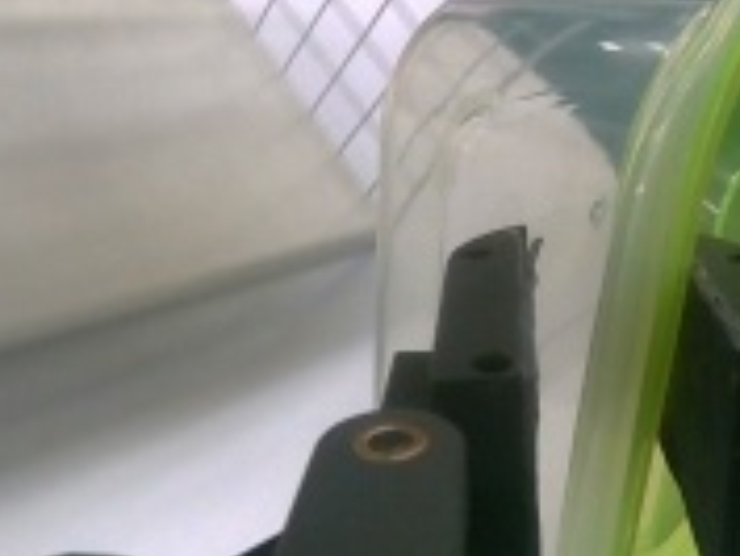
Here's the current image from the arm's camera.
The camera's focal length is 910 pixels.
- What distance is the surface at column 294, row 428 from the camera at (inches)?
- 13.8 in
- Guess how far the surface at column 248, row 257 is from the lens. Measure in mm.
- 373 mm
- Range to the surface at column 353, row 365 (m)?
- 0.383 m
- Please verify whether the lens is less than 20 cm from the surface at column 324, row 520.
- Yes
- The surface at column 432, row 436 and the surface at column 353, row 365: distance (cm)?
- 30.8 cm
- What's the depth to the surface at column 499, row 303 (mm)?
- 98 mm
